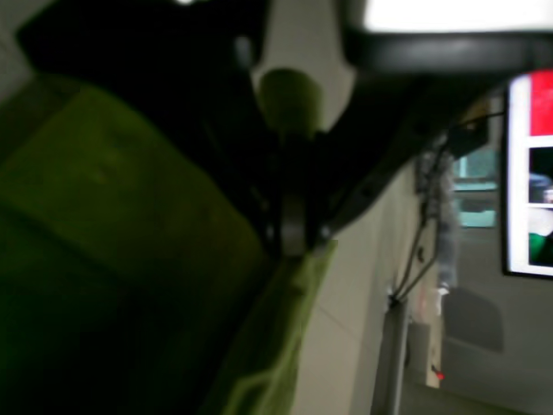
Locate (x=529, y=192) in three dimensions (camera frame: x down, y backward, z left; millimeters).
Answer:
(-31, -587, -515)

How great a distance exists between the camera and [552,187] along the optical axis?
1.865ft

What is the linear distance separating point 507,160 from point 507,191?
6.4 cm

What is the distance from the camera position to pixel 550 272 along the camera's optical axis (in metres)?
0.57

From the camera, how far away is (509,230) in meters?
0.61

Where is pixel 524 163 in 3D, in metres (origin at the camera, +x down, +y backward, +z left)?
(-0.090, -0.589, -0.505)

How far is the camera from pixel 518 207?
23.56 inches

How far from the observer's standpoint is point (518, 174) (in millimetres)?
595

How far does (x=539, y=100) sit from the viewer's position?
573mm

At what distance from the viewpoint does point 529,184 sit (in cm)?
58.7

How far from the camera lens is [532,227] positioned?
58.9cm

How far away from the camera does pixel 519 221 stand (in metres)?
0.60

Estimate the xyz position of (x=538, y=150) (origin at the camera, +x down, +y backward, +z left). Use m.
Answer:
(-0.113, -0.577, -0.524)
